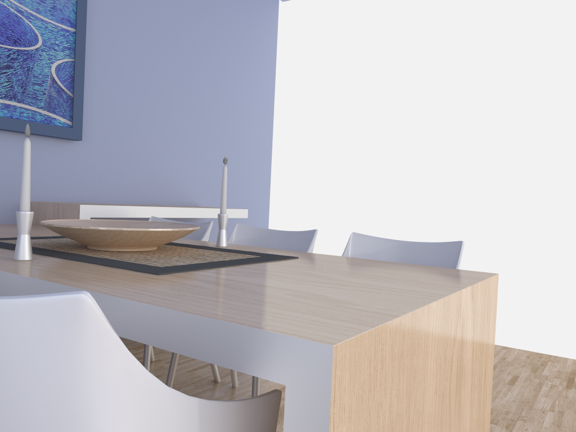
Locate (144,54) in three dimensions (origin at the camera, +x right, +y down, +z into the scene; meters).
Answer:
(-0.93, -1.05, 3.24)

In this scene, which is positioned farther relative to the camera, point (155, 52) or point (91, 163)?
point (155, 52)

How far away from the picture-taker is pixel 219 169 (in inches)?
153

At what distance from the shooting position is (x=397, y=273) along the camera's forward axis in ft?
4.47

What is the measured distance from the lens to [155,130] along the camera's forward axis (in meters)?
3.35

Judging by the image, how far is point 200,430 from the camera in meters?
0.66

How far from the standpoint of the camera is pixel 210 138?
12.4 ft

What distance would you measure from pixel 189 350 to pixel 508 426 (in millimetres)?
1852

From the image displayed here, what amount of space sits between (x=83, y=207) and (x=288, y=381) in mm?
2033

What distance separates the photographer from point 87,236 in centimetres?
144

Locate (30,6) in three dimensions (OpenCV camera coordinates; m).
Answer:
(-1.31, -1.07, 2.55)

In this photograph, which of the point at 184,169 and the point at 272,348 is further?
the point at 184,169

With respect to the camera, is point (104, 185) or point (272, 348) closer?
point (272, 348)

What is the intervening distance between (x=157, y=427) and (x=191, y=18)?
11.3 feet

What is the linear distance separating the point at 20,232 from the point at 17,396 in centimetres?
82

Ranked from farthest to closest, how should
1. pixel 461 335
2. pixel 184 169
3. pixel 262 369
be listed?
pixel 184 169, pixel 461 335, pixel 262 369

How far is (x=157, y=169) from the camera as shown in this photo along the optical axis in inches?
133

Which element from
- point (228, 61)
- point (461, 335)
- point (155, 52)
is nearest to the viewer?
point (461, 335)

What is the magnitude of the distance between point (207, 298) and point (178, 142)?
2789 mm

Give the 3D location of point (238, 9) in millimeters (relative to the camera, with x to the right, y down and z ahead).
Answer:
(-397, -1643, 3976)

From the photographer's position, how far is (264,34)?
14.0 feet

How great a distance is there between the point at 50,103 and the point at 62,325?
248 centimetres

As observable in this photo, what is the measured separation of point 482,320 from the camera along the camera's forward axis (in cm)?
131
